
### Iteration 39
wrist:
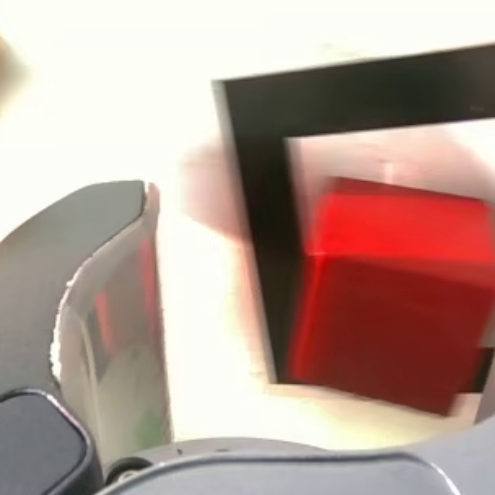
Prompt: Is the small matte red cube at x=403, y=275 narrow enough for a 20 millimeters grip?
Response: No

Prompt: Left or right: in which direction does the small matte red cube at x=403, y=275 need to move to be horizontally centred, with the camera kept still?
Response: Left


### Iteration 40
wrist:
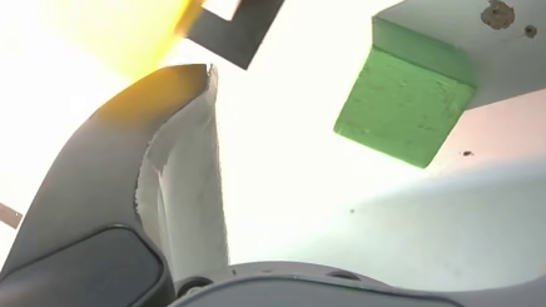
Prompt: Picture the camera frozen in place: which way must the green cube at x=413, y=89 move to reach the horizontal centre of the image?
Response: Left

